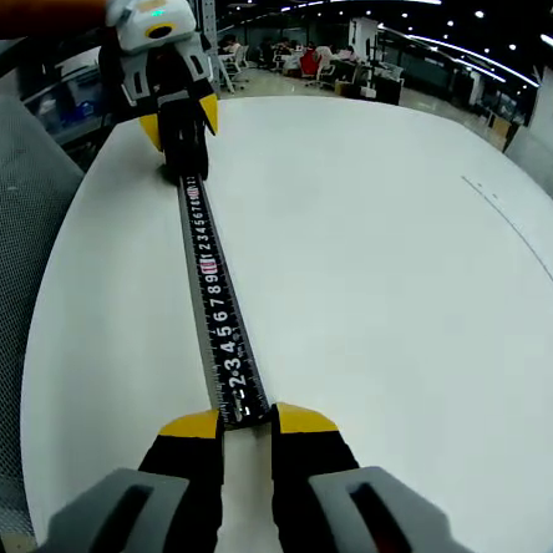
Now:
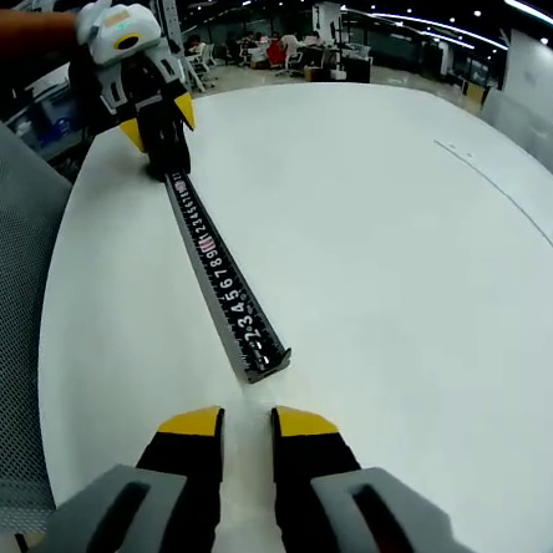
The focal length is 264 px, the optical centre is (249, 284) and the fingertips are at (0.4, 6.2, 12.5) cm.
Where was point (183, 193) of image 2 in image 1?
[195, 201]
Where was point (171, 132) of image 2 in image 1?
[191, 134]
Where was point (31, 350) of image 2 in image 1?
[20, 340]
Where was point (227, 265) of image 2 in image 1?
[225, 297]
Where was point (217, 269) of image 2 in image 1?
[213, 297]
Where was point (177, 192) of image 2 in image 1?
[188, 198]
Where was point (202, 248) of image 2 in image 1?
[203, 268]
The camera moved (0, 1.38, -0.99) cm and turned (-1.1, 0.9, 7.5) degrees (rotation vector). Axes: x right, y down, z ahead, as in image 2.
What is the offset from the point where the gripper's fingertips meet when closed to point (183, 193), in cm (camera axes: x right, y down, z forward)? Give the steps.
Match in image 1: (195, 201)
Lens distortion: too large to triangulate
Estimated depth ≈ 23.3 cm
Right of the camera ≈ -6.3 cm
Down from the camera ≈ -8.6 cm
From the fingertips = (right, down, depth) − fingertips = (-6.3, -8.6, 23.3) − (0.4, 6.2, 12.5) = (-6.7, -14.8, 10.8) cm
Is that point where the fingertips would close? no
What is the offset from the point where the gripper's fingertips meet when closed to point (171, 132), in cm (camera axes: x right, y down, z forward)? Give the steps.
Match in image 1: (191, 134)
Lens distortion: too large to triangulate
Estimated depth ≈ 24.0 cm
Right of the camera ≈ -8.4 cm
Down from the camera ≈ -16.3 cm
From the fingertips = (right, down, depth) − fingertips = (-8.4, -16.3, 24.0) − (0.4, 6.2, 12.5) = (-8.8, -22.5, 11.5) cm
Is that point where the fingertips would close? no
